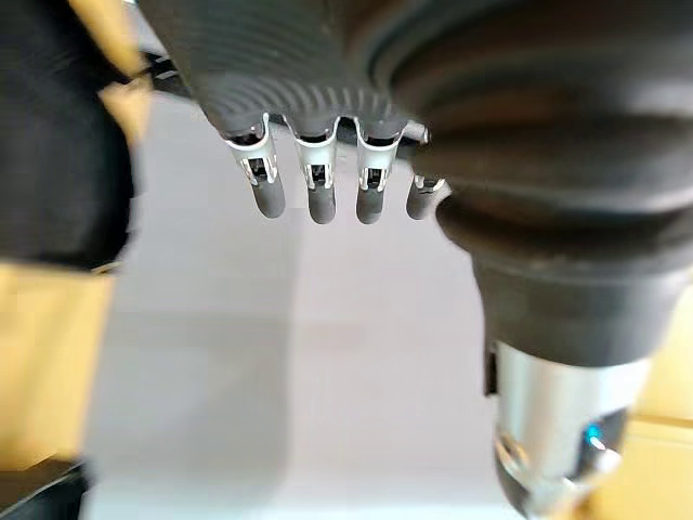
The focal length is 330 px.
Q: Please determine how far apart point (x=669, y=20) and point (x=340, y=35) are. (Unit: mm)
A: approx. 46mm
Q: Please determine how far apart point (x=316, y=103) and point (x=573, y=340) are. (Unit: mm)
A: approx. 75mm
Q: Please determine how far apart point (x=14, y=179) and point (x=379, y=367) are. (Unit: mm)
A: approx. 594mm
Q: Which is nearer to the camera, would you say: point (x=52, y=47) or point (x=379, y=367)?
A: point (x=52, y=47)
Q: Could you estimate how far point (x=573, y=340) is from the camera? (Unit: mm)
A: approx. 53mm
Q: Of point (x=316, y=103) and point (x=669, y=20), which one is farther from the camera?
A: point (x=316, y=103)
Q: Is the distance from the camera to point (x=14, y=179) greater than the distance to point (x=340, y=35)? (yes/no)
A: yes
